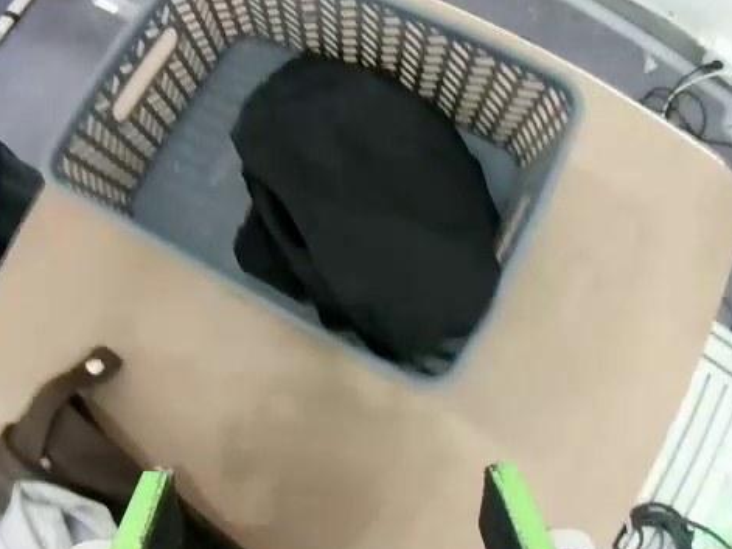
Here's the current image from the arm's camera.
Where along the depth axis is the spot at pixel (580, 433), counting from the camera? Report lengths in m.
0.421 m.

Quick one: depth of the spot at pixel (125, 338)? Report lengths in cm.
43.1 cm.

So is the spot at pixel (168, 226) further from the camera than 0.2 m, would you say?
Yes.

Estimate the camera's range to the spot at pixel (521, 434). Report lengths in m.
0.421 m.

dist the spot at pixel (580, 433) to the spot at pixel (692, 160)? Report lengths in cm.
27.4 cm.

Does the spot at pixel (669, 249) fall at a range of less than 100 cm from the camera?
Yes.

